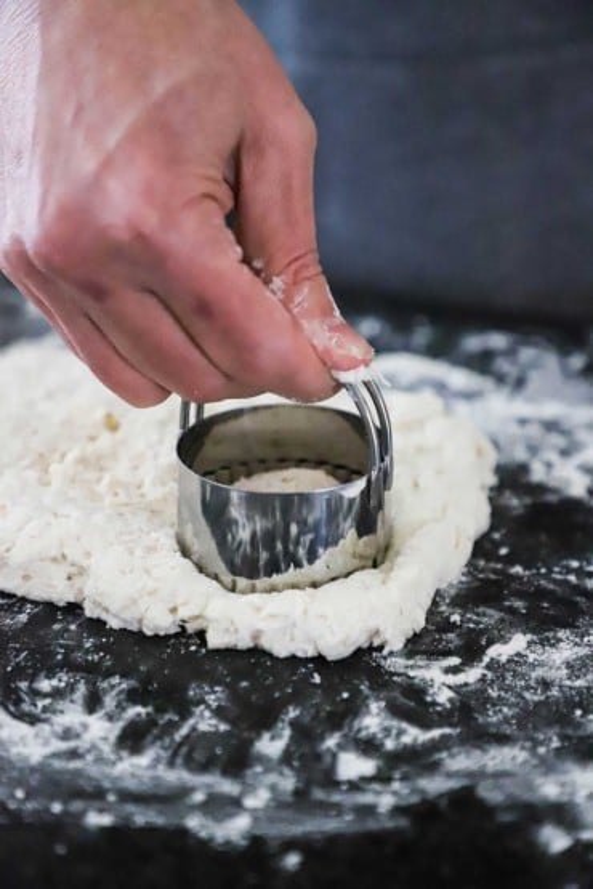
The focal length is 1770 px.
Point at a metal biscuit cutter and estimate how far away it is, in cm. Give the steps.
Location: (282, 516)
Edge pixels: (178, 521), (391, 462)
Size in pixels = √((391 - 178)² + (521 - 462)²) = 221 px
True size ≈ 6.6 cm
Distance = focal length × true size / size in pixels = 1770 × 6.6 / 221 = 52.9 cm
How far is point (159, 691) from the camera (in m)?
0.501
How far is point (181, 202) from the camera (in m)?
0.471
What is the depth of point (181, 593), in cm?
52.2
